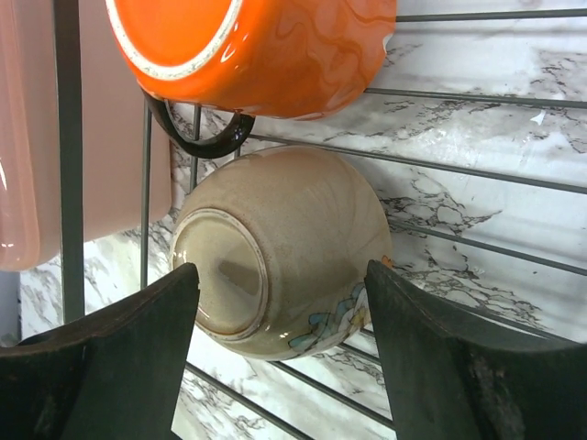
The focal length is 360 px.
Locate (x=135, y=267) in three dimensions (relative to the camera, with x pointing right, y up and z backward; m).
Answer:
(-0.151, -0.043, -0.337)

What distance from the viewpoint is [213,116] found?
25.5cm

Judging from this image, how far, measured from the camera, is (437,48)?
0.171 metres

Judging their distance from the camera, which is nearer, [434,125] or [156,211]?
[434,125]

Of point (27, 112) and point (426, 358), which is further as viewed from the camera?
point (27, 112)

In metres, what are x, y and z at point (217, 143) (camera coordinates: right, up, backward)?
(-0.041, 0.041, -0.187)

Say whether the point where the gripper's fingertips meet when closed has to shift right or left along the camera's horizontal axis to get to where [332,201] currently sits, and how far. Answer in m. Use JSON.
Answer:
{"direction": "right", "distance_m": 0.021}

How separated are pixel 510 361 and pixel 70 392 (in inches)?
2.84

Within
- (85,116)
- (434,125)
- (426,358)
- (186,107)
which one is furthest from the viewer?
(186,107)

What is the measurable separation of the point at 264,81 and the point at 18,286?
0.623 m

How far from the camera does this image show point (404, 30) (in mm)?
178

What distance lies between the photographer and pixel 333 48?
0.126 m

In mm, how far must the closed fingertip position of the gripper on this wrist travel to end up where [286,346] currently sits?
33

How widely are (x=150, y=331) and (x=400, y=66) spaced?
16.6 cm

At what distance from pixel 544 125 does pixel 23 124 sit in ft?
0.805

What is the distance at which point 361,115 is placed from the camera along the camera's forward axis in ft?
0.645

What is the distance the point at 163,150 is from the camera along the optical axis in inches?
10.56

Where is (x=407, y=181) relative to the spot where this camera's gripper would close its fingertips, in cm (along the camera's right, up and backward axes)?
(6.5, 4.1, -4.0)

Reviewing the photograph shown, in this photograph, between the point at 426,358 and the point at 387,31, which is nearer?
the point at 426,358

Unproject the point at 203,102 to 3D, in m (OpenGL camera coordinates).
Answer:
(-0.031, 0.040, -0.120)

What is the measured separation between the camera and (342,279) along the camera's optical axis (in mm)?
149

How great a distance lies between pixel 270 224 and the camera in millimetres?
141

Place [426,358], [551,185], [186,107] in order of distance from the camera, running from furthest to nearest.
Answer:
[186,107], [551,185], [426,358]

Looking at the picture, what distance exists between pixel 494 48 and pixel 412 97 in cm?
4.0

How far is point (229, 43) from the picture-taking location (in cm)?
10.0

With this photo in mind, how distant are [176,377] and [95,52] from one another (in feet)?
0.617

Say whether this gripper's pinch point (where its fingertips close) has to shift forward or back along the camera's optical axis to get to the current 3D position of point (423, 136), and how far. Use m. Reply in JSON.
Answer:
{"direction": "forward", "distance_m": 0.032}
